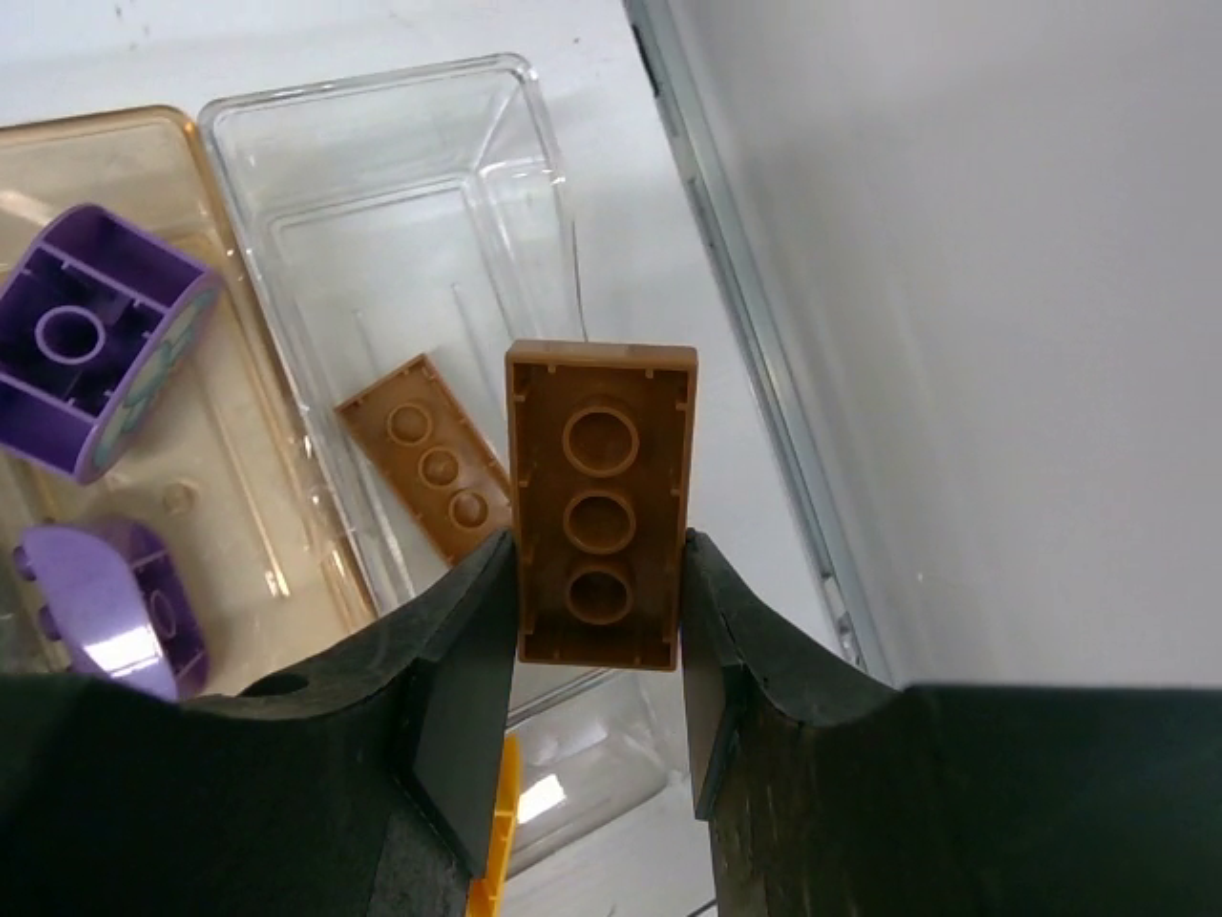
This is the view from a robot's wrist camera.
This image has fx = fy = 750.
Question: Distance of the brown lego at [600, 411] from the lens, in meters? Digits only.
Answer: 0.123

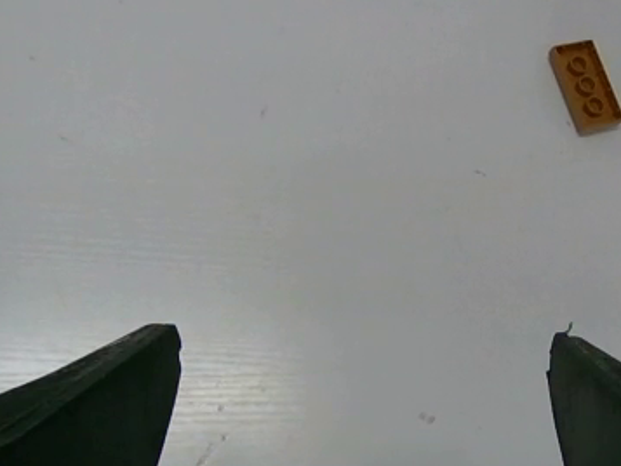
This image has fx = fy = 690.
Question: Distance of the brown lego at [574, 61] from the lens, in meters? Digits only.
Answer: 0.472

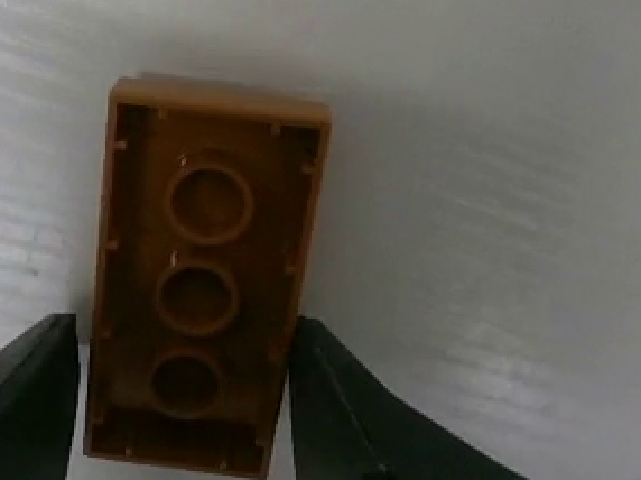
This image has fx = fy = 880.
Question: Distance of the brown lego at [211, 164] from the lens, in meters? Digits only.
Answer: 0.125

